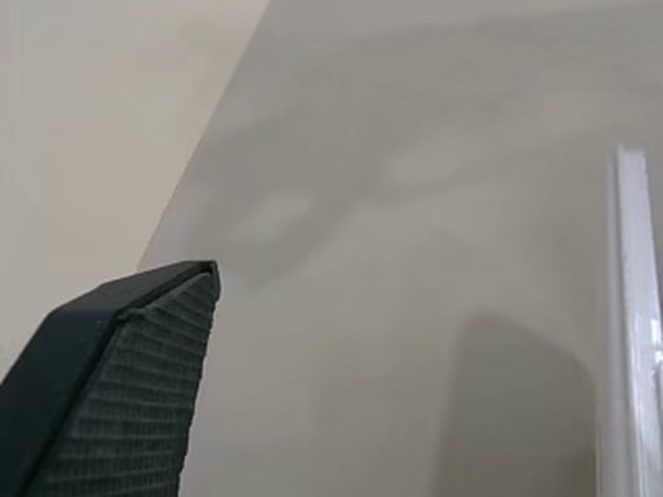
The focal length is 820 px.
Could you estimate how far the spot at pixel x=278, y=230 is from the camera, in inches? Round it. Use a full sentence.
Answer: From where the picture was taken, the spot at pixel x=278, y=230 is about 16 inches away.
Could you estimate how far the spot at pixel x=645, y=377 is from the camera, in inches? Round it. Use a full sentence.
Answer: From where the picture was taken, the spot at pixel x=645, y=377 is about 5 inches away.
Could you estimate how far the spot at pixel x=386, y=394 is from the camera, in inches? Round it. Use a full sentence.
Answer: From where the picture was taken, the spot at pixel x=386, y=394 is about 12 inches away.
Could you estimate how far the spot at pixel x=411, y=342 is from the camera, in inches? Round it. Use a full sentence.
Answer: From where the picture was taken, the spot at pixel x=411, y=342 is about 12 inches away.
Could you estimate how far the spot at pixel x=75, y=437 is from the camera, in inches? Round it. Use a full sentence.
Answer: From where the picture was taken, the spot at pixel x=75, y=437 is about 3 inches away.
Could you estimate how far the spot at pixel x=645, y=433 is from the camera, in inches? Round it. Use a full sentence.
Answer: From where the picture was taken, the spot at pixel x=645, y=433 is about 5 inches away.
